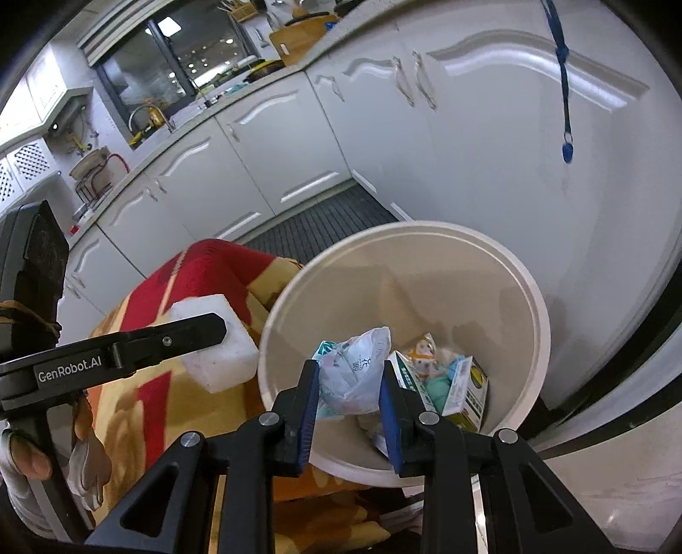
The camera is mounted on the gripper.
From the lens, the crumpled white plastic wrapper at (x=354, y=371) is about 0.110 metres away.
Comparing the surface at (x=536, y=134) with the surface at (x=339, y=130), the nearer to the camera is the surface at (x=536, y=134).
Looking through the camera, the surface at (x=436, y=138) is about 0.392 metres away.
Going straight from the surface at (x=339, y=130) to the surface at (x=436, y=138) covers 0.778 metres.
